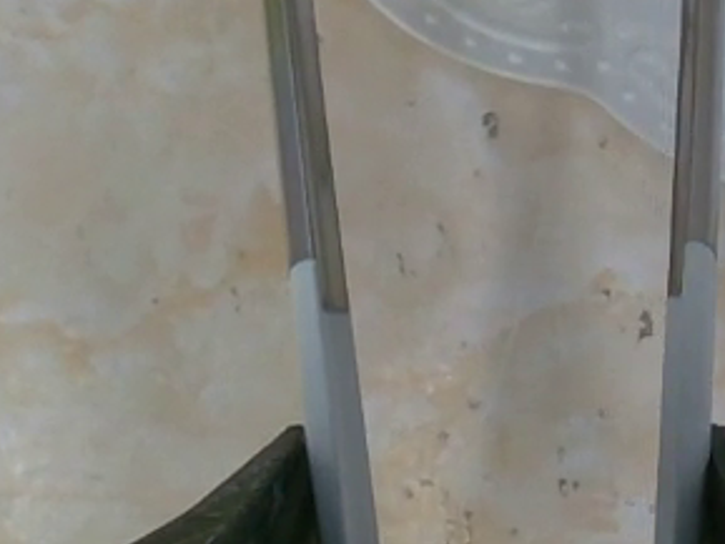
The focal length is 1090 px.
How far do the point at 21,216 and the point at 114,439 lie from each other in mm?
56

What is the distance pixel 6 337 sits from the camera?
26.9cm

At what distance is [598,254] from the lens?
0.24 m

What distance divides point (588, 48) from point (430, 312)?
68 mm

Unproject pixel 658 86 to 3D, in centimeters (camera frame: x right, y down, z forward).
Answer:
(6.3, -4.0, 22.5)

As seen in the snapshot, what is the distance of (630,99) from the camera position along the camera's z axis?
22.3 cm

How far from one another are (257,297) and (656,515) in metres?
0.10

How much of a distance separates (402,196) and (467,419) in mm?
53

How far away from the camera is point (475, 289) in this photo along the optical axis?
0.805ft

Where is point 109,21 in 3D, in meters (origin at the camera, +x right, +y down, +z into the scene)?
(-0.057, -0.058, 0.265)

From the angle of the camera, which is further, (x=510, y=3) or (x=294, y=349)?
(x=294, y=349)

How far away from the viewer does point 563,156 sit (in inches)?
9.52

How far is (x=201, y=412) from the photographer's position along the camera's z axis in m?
0.26

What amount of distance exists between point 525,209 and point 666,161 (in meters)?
0.03

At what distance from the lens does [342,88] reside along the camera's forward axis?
25.3 centimetres

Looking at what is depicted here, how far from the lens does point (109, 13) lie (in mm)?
266

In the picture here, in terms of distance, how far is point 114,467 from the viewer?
26.2 cm

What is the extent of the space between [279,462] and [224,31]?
0.16 m

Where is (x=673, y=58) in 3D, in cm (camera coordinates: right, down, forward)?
(6.7, -4.6, 22.6)
